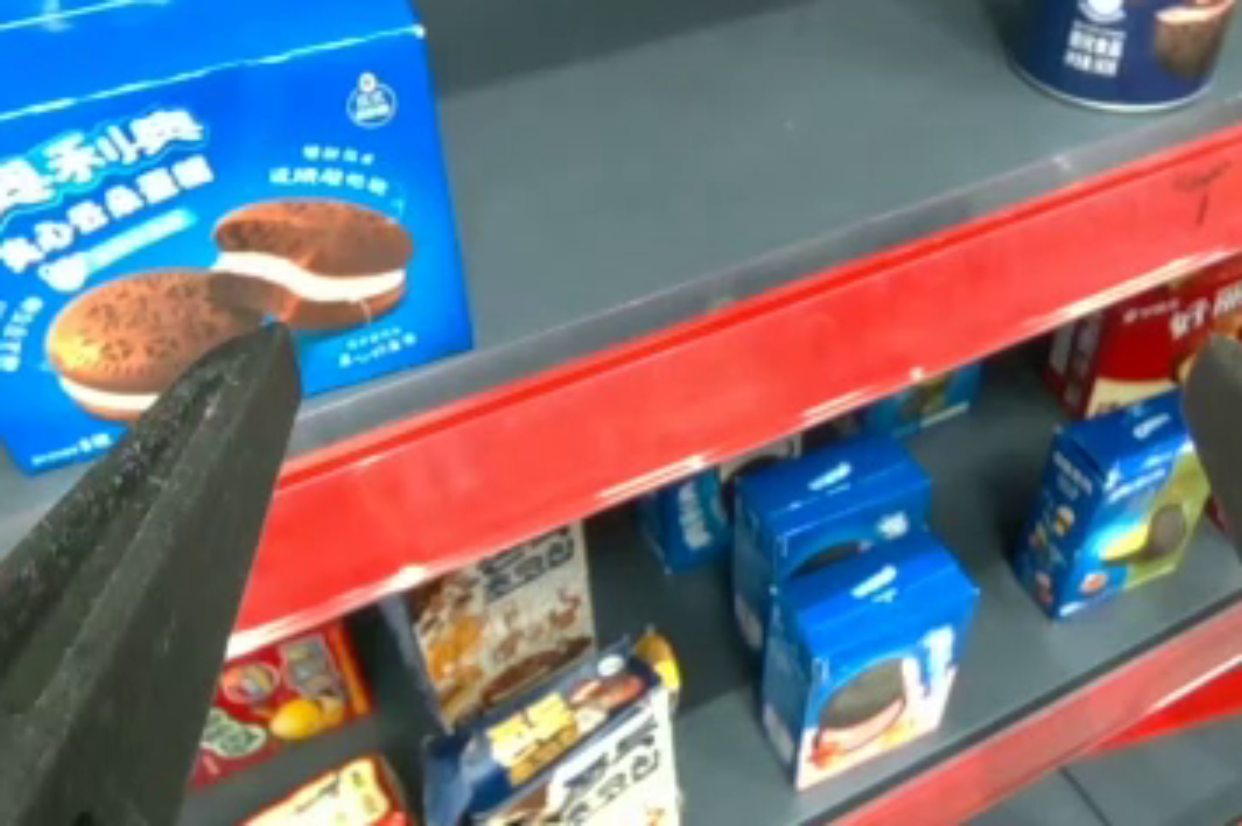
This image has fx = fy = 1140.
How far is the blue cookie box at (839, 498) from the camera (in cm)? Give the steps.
Real size ~ 11.8 cm
Opposite edges: (733, 573), (904, 453)
Apparent size = sqrt((904 - 733)**2 + (573 - 453)**2) = 209 px
Depth = focal length * real size / apparent size = 1140 * 11.8 / 209 = 64.4 cm
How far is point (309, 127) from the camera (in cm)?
22.9
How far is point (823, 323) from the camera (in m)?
0.314
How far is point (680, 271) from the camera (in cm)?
30.5
